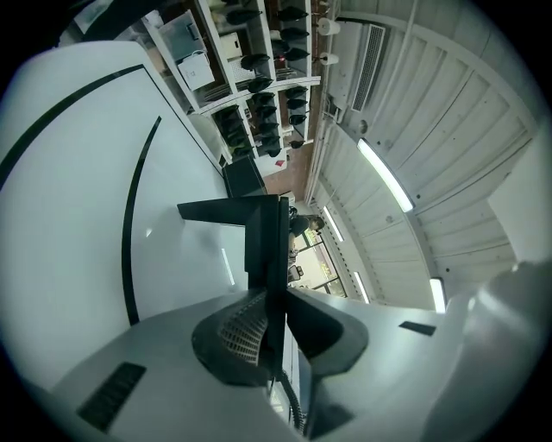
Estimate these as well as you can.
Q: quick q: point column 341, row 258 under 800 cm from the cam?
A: Yes
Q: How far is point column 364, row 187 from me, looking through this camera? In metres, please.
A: About 2.449 m
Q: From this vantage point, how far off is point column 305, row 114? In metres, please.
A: About 1.494 m
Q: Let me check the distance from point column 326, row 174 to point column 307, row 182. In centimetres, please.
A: About 92.3 cm
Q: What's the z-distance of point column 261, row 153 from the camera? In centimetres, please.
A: About 202.0 cm
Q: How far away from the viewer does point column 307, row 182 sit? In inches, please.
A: About 184.3 in
